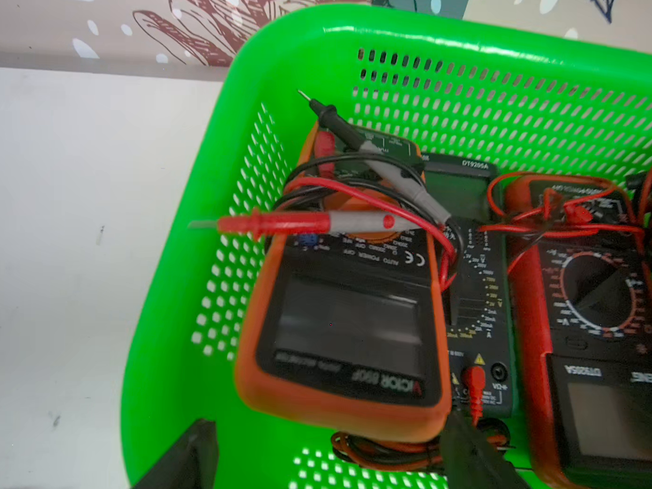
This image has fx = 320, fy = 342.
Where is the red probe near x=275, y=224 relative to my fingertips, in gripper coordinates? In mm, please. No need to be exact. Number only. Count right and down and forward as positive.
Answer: -23, -38, +58
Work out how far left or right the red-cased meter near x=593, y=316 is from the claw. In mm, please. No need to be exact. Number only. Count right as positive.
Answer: +163
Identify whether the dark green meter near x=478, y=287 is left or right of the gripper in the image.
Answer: right
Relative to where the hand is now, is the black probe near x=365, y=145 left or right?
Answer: right
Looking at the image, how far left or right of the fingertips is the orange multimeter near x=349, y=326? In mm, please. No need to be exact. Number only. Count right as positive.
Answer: +7
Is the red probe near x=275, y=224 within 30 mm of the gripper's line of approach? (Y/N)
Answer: N
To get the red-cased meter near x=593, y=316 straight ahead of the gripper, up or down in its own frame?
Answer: down
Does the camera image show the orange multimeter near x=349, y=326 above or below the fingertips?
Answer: above
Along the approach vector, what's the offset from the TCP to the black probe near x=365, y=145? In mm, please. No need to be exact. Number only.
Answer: 111
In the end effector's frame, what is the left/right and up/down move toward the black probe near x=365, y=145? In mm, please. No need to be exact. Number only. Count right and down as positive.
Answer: +18, -58
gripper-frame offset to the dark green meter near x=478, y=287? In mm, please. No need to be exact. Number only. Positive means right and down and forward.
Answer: +95, +24, +109
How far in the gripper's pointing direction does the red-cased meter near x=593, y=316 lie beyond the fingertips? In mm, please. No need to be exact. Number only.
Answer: 94
